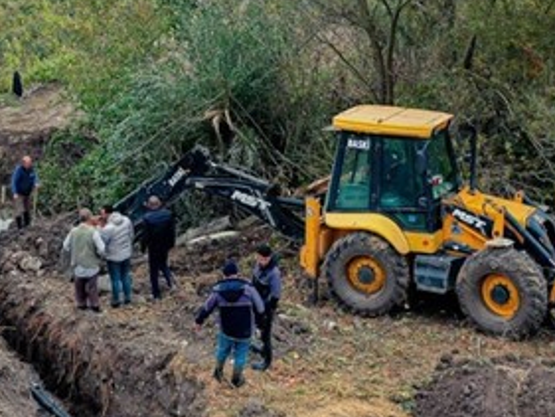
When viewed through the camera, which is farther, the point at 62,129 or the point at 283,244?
the point at 62,129

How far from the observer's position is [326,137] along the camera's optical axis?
56.2ft

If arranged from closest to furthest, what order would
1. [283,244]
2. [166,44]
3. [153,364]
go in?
[153,364] < [283,244] < [166,44]

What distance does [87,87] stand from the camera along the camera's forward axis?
63.9ft

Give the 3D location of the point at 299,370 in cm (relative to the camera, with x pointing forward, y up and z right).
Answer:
(1238, -182, 24)

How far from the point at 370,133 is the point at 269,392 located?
3.28 meters

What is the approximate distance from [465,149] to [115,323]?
5.67 m

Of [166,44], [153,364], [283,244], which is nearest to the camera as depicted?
[153,364]

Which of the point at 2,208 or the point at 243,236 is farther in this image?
the point at 2,208

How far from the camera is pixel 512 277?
12.8m

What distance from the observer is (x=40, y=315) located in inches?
572

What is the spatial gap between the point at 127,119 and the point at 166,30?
2.55m

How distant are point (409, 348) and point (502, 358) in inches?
43.1

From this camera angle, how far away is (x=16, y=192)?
17691mm

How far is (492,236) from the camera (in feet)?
42.9

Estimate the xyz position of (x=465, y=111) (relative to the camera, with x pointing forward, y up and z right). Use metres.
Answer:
(16.21, 1.41, 2.73)

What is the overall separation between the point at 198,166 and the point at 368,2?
4180mm

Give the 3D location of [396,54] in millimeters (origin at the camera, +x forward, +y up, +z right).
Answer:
(17342, 2420, 1852)

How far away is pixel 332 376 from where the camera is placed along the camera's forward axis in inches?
483

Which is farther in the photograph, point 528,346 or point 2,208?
point 2,208

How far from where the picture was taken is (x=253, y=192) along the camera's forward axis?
48.9 feet

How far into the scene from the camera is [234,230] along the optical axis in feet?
54.6

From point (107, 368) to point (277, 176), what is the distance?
207 inches
